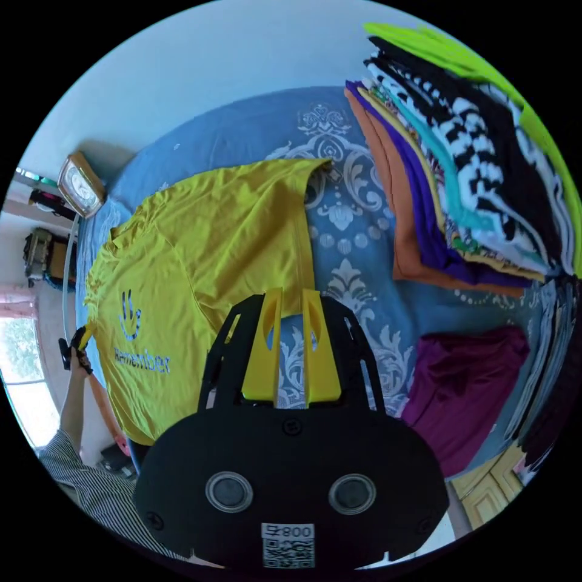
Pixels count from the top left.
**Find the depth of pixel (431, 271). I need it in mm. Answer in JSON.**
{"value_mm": 197}

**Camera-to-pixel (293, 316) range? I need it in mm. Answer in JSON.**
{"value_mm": 309}

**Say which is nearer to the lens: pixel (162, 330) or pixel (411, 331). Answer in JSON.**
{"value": "pixel (411, 331)"}

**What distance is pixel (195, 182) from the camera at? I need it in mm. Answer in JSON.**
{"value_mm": 363}

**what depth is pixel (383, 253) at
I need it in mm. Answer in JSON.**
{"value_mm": 280}

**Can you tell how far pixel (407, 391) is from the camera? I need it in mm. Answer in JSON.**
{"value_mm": 262}

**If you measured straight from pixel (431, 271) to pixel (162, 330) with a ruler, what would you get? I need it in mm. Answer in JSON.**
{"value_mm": 600}

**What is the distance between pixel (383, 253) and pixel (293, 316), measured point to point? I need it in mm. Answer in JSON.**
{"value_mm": 203}

